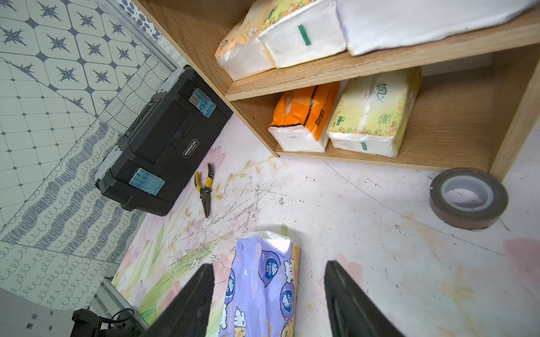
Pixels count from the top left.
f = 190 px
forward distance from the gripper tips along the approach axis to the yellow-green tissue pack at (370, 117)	19.5 cm
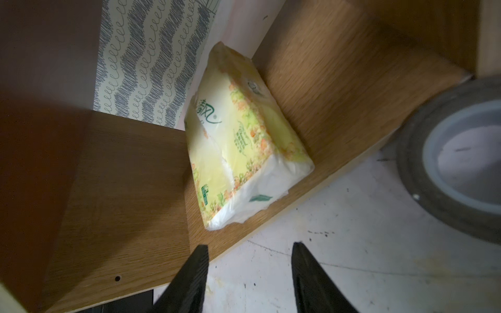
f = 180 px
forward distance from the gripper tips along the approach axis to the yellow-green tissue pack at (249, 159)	2.9 cm
